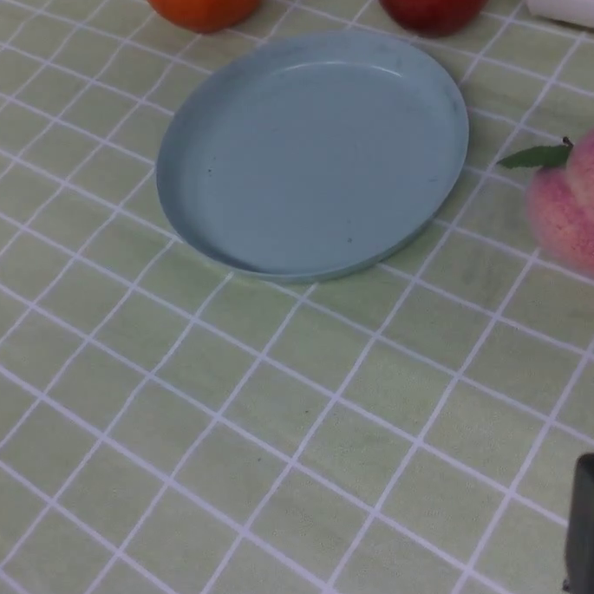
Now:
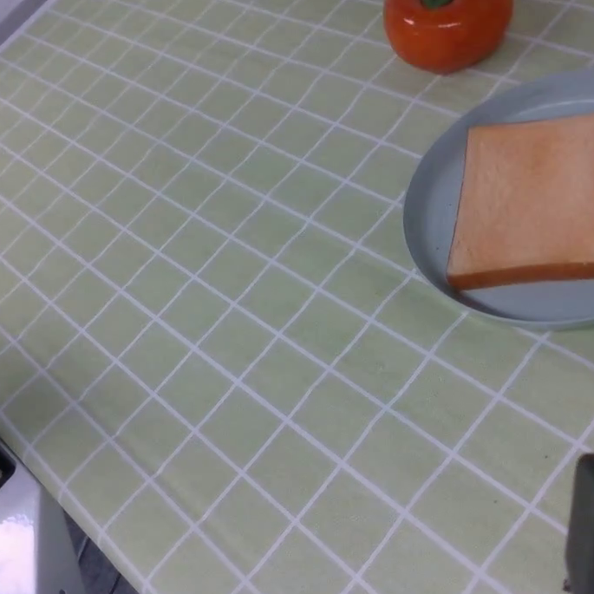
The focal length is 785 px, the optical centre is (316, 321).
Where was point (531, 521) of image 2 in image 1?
[292, 475]
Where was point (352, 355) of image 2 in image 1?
[113, 324]
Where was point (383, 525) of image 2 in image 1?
[147, 496]
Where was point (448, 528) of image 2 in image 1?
[212, 491]
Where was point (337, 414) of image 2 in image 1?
[97, 386]
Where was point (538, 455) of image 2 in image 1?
[299, 411]
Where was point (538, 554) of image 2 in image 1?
[298, 507]
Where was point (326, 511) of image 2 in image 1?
[86, 487]
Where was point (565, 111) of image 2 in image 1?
[321, 74]
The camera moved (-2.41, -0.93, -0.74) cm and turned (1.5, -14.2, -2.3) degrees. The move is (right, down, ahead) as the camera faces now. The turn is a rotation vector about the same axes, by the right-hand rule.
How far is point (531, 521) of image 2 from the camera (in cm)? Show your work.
Same point in image 1: (292, 475)
Lens distortion: small
Corrected for the turn = (292, 475) rotated by (-1.5, 14.2, 2.3) degrees = (483, 503)
Parallax in x = 483 - 531 = -48 px
Pixels from centre = 483 - 316 = 167 px
Depth = (focal length × move right - pixels from centre × move ahead) / parallax = (785 × (-2.41) - 167 × (-0.74)) / (-48) = (-1891.85 - (-123.58)) / (-48) = -1768.27 / (-48) = 36.8 cm
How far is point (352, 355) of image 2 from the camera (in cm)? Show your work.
Same point in image 1: (113, 324)
Lens distortion: small
Corrected for the turn = (113, 324) rotated by (-1.5, 14.2, 2.3) degrees = (311, 340)
Parallax in x = 311 - 352 = -41 px
Pixels from centre = 311 - 316 = -5 px
Depth = (focal length × move right - pixels from centre × move ahead) / parallax = (785 × (-2.41) - (-5) × (-0.74)) / (-41) = (-1891.85 - 3.7) / (-41) = -1895.55 / (-41) = 46.2 cm
